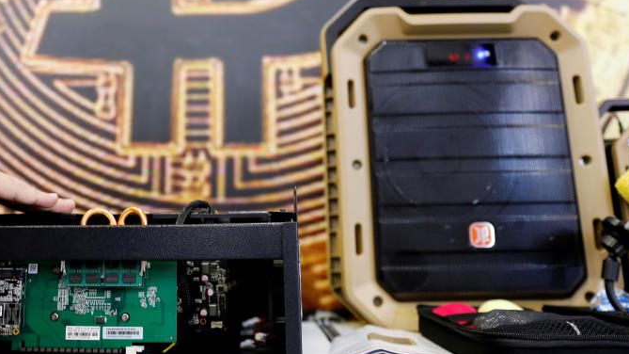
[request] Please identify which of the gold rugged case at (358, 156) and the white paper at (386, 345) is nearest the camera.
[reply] the white paper
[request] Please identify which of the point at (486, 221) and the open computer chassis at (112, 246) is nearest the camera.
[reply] the open computer chassis at (112, 246)
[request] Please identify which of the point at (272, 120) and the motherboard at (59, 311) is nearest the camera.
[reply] the motherboard at (59, 311)
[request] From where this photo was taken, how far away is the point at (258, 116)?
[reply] ~136.5 cm
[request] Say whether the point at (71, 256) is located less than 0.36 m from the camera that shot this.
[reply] no
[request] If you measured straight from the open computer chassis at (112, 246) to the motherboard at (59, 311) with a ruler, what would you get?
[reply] ~7.9 cm
